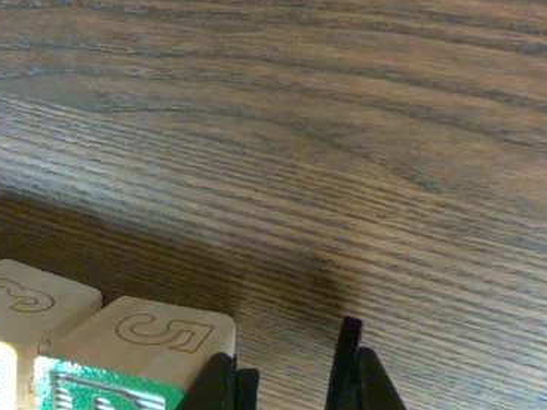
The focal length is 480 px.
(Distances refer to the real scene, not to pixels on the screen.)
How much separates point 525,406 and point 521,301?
0.076ft

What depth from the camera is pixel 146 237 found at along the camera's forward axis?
0.110m

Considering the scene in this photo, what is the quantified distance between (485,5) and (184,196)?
0.070 metres

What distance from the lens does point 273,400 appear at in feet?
0.366

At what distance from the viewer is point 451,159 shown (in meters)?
0.093

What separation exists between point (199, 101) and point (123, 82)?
0.70 inches

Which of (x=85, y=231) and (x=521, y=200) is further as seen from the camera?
(x=85, y=231)

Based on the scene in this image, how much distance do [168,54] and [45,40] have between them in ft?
0.098

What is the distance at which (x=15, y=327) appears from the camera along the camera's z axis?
9.2 cm

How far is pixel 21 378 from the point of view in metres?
0.090

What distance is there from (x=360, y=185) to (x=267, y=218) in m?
0.021

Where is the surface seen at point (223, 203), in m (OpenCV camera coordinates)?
(-0.011, 0.000, 0.105)

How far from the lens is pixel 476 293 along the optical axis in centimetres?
9.7

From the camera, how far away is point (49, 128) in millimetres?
110

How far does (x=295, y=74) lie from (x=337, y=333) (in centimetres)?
5.6

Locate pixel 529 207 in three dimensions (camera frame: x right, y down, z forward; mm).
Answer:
(49, 1, 92)

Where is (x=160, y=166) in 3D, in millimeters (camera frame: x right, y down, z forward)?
(-25, -9, 106)

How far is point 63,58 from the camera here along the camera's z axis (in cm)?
10.6

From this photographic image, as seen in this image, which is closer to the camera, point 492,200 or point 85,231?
point 492,200

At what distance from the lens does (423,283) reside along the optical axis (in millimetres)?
99
